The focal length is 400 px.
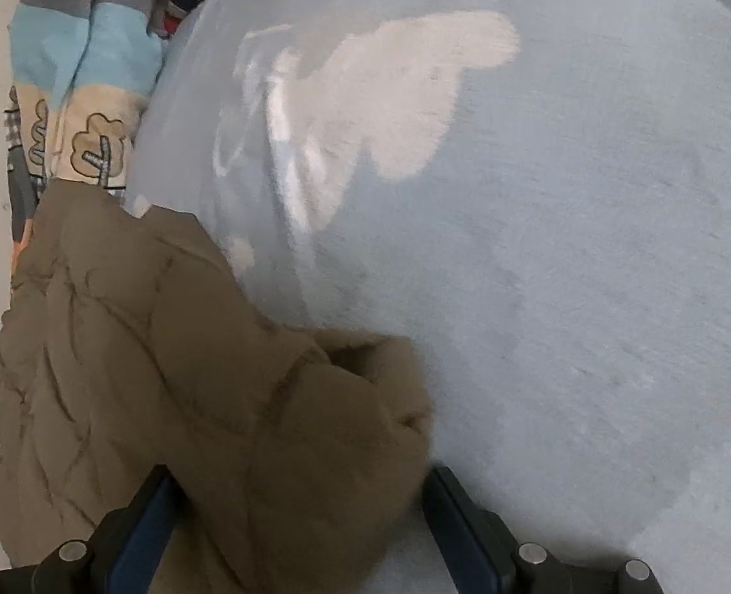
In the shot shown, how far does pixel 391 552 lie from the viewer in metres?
0.103

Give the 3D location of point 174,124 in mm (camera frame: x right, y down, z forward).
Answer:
(-173, -174, 326)

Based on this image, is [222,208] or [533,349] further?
[222,208]

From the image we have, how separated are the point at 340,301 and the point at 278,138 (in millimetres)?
89

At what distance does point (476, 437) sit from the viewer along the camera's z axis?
0.083 m

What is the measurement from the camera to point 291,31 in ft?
0.618

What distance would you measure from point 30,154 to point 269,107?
507 mm

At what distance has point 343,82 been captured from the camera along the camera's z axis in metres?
0.143

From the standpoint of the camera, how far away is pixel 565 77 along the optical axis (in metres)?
0.083

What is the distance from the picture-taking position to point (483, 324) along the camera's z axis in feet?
0.289

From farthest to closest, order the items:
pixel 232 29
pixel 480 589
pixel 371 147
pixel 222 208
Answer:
pixel 232 29
pixel 222 208
pixel 371 147
pixel 480 589

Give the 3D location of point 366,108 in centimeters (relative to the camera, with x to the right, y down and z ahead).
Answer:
(0.2, -6.7, 13.1)

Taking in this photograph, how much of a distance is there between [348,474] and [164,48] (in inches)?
22.55

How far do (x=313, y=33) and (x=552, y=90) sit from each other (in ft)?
0.452

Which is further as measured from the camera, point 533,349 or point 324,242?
point 324,242

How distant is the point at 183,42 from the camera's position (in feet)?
1.275

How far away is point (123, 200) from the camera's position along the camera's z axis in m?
0.406

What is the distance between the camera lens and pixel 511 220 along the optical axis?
88 millimetres

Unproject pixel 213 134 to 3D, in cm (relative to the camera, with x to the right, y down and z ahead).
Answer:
(-8.9, -10.5, 22.2)

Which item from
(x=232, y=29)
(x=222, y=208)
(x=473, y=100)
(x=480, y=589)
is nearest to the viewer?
(x=480, y=589)

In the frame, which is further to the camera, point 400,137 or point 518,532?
point 400,137

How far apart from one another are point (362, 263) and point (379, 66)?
0.078 meters

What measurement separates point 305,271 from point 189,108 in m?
0.259
